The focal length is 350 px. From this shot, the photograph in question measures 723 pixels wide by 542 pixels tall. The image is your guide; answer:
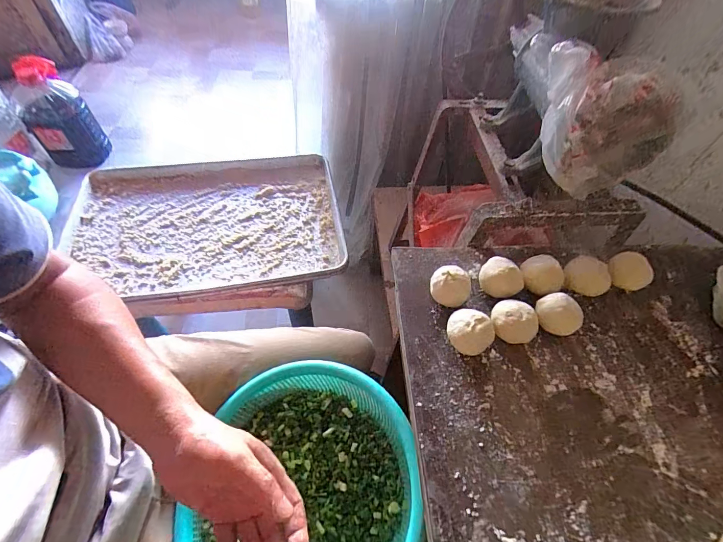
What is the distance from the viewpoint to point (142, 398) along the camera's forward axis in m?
0.308

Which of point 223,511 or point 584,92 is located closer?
point 223,511

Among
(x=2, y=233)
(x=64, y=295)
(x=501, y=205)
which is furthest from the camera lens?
(x=501, y=205)

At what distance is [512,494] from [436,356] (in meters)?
0.140

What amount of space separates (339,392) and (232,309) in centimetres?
43.1

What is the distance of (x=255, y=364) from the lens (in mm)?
497

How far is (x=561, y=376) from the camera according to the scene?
385 millimetres

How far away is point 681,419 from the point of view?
366 millimetres

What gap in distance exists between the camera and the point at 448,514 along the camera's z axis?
1.011 feet

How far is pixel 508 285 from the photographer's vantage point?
1.360 feet

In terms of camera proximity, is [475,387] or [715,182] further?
[715,182]

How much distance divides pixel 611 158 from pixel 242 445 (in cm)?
47.8

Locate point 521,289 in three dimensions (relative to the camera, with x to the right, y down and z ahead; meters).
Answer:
(0.192, 0.022, 0.420)

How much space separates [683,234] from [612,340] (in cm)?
25.0

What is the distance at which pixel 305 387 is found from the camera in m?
0.510

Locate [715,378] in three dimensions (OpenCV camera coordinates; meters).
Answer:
(0.398, 0.121, 0.395)

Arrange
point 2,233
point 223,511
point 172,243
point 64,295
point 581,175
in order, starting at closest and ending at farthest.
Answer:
point 2,233
point 223,511
point 64,295
point 581,175
point 172,243

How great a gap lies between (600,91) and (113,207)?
1.048 meters

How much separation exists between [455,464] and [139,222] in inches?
35.75

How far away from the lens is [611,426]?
1.176ft

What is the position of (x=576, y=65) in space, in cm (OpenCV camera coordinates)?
(23.0, -22.0, 37.5)

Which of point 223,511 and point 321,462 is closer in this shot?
point 223,511

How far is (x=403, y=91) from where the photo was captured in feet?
3.108
